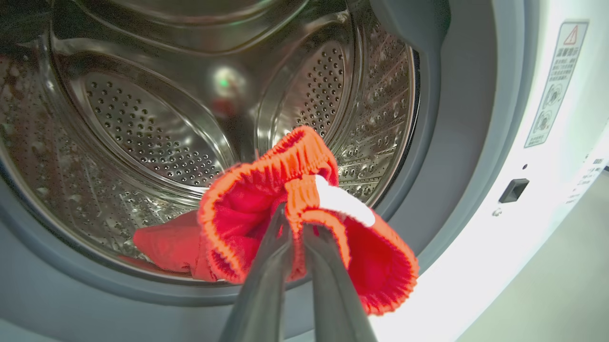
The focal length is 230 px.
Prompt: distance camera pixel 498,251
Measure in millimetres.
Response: The depth is 206 mm.

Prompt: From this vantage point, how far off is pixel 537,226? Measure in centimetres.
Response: Around 19.0 cm.

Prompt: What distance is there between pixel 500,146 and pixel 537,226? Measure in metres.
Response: My estimate is 0.115 m.

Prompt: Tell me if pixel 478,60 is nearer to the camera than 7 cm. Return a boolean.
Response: false

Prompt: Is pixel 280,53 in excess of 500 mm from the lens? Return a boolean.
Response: false

